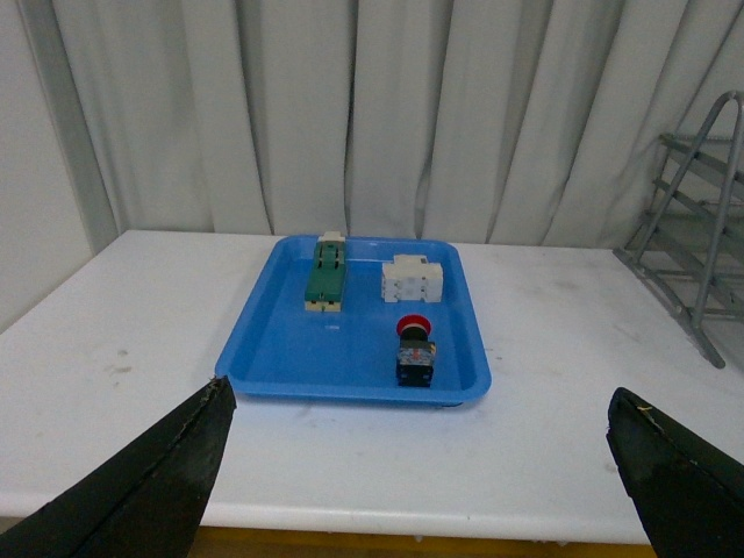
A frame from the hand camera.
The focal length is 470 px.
Operator: To center the gripper on the blue tray at [285, 351], go left or right?
Robot: To center on the blue tray at [285, 351], the arm must translate left.
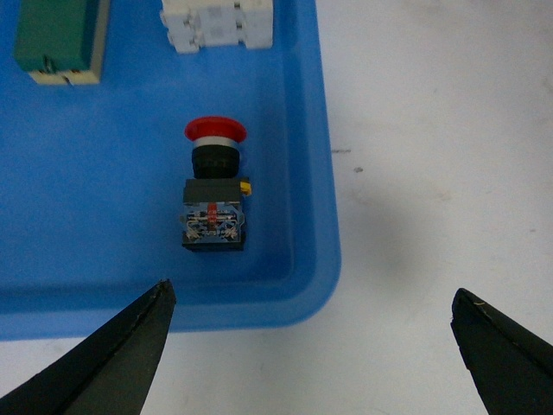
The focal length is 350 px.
Operator: To center the gripper on the blue tray at [95, 156], go left or right?
Robot: To center on the blue tray at [95, 156], the arm must translate left.
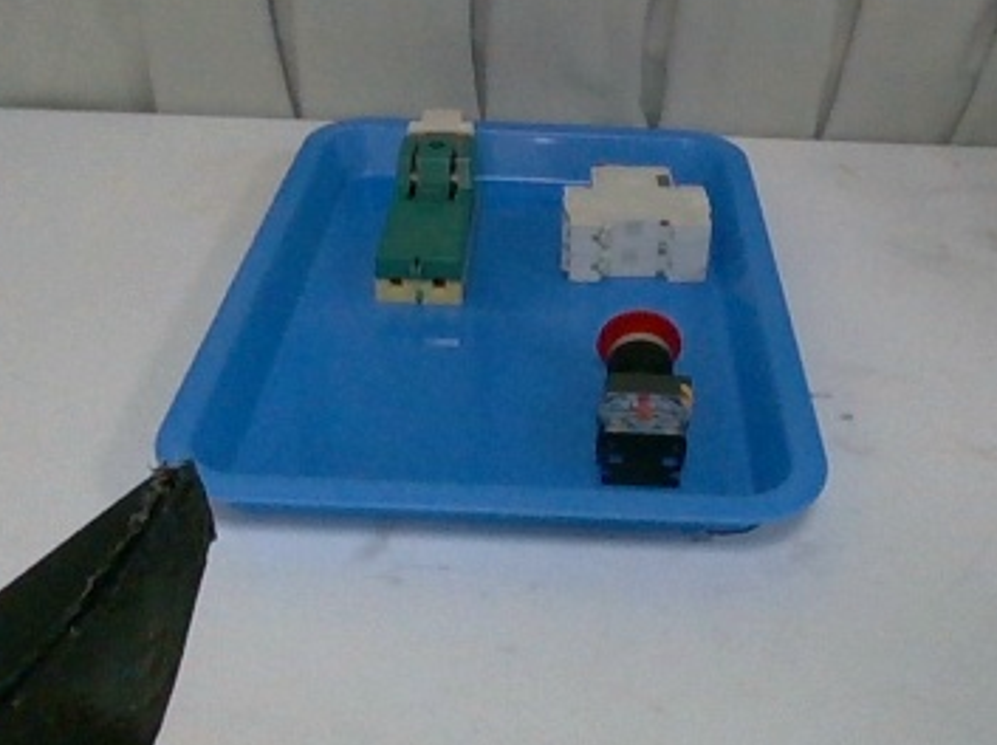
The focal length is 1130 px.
Operator: To center the gripper on the blue tray at [329, 402], go left or right?
Robot: To center on the blue tray at [329, 402], the arm must translate left.
